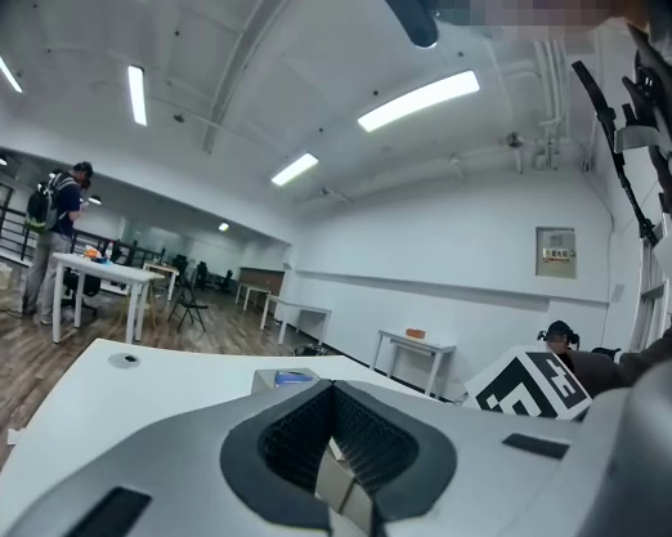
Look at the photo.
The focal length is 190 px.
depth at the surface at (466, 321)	2.04 m
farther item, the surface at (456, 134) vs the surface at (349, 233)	The surface at (349, 233)
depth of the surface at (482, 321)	1.92 m
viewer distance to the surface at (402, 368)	2.42 m
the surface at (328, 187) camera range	3.62 m
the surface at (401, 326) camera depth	2.63 m
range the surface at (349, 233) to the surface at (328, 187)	0.98 m
